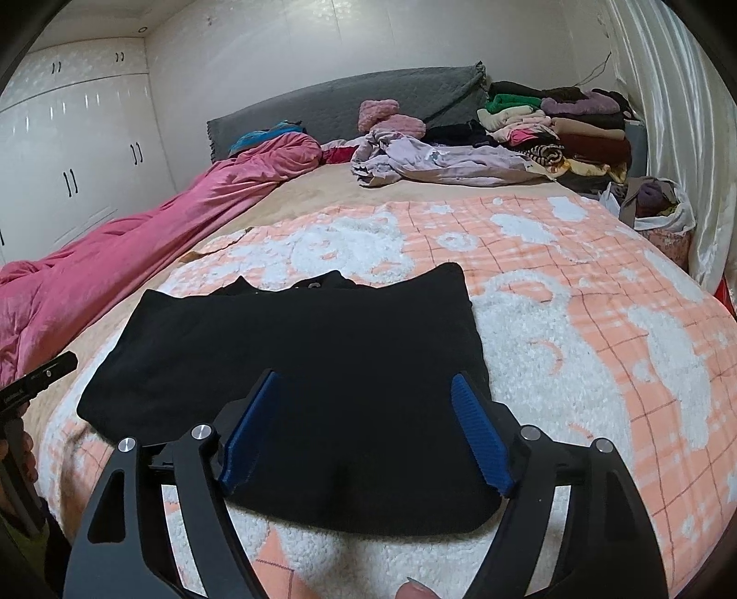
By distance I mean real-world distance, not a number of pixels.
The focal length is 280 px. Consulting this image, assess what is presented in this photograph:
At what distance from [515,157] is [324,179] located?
74.2 centimetres

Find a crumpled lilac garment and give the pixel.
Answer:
(442, 161)

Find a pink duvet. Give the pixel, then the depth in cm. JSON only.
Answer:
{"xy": [138, 240], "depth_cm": 58.4}

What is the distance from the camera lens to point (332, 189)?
2.864 ft

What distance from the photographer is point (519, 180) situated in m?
0.641

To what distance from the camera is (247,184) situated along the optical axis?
982 millimetres

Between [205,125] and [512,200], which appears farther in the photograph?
[205,125]

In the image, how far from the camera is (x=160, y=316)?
30.3 cm

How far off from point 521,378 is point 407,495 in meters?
0.121

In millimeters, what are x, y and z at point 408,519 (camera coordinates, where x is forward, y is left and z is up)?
(115, -22, -114)

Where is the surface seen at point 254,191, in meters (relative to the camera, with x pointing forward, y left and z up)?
(1.012, 0.451, 0.449)

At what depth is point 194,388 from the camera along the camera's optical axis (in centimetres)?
20.5

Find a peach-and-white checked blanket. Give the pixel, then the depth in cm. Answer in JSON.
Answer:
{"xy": [576, 295], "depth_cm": 24.2}

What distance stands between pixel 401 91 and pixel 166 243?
68.66 inches

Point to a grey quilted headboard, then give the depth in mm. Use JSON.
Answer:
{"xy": [359, 99], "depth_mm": 1583}

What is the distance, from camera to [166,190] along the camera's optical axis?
2166mm

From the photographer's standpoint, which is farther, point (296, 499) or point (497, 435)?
point (296, 499)

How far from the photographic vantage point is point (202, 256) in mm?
568

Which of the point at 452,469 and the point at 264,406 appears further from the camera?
the point at 452,469

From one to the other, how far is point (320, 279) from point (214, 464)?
27.3 centimetres

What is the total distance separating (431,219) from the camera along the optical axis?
0.490 metres
